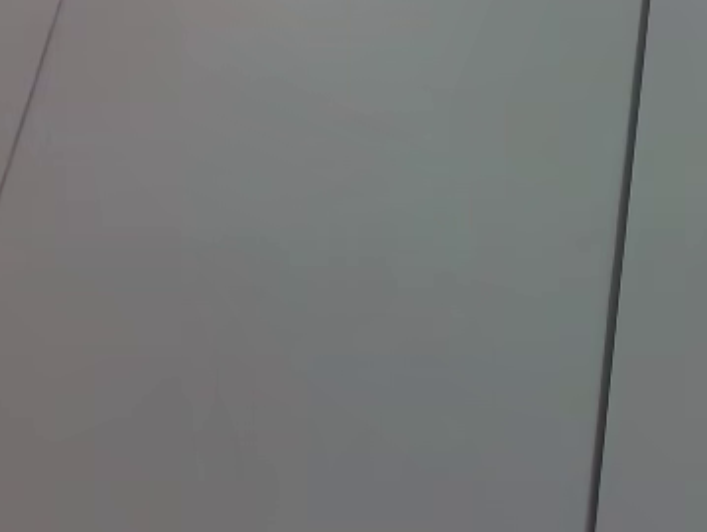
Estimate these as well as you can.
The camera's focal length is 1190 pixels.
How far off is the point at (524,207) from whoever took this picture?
It's roughly 50.4 cm from the lens.
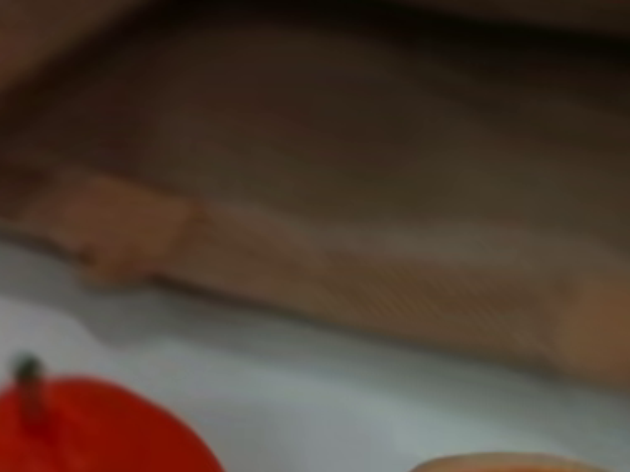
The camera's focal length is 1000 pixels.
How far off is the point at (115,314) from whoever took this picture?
It's roughly 34.4 cm from the lens.
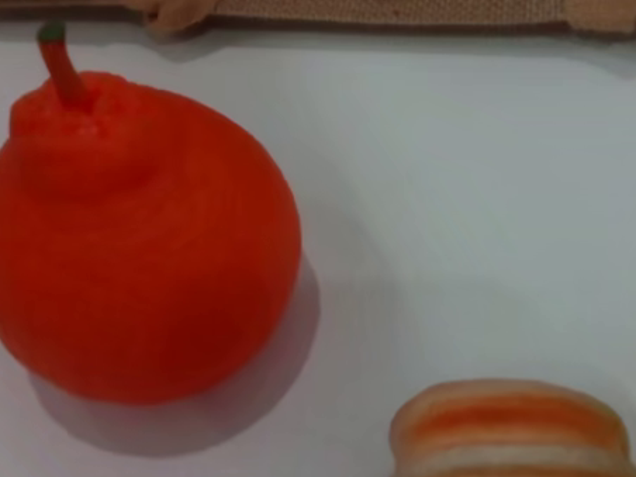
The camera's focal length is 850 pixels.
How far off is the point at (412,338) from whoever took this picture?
It's roughly 25.7 cm from the lens.
